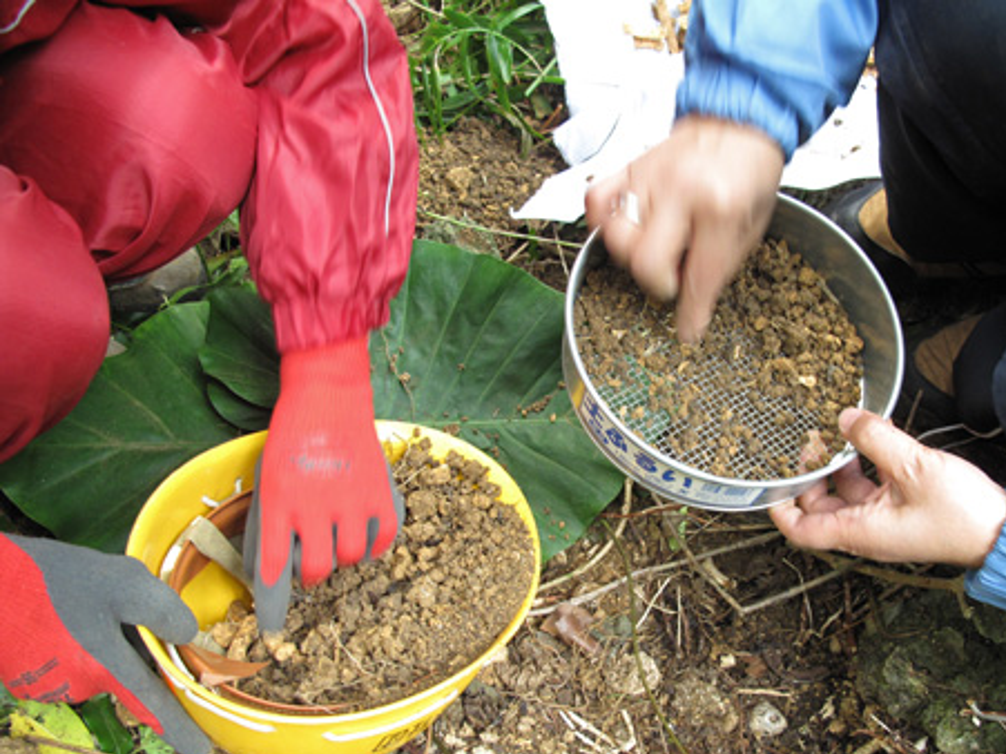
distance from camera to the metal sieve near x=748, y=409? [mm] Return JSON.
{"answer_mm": 829}
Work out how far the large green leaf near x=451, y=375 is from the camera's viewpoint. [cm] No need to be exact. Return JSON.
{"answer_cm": 95}
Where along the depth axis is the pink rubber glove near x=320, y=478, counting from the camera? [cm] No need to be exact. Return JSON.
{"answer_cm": 77}
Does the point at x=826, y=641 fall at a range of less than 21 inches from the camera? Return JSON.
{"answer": false}
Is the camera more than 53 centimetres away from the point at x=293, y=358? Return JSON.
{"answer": true}
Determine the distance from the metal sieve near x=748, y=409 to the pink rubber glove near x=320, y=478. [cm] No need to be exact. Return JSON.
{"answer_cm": 29}
